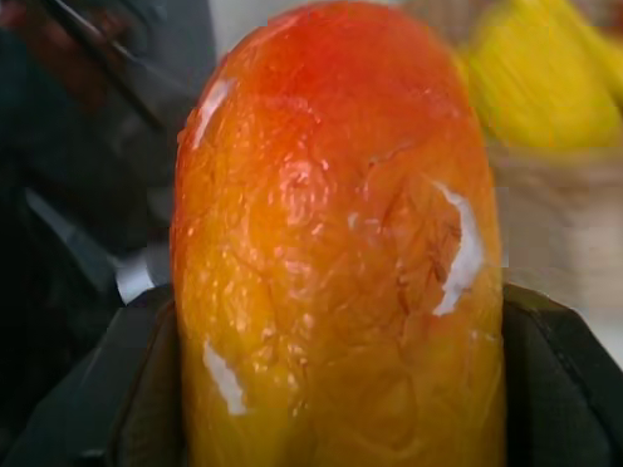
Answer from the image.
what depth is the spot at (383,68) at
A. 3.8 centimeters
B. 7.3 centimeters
B. 7.3 centimeters
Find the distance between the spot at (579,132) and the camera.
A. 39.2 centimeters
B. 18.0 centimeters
B. 18.0 centimeters
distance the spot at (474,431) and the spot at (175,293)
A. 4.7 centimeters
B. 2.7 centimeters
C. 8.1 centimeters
A. 4.7 centimeters
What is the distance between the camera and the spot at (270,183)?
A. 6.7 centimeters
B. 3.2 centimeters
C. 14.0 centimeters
A. 6.7 centimeters
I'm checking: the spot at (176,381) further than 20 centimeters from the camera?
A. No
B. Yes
A. No
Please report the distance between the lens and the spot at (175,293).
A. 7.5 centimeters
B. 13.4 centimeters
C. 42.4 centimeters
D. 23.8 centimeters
A. 7.5 centimeters
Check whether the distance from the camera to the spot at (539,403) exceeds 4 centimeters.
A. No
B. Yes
B. Yes
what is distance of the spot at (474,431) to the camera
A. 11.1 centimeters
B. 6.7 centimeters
B. 6.7 centimeters
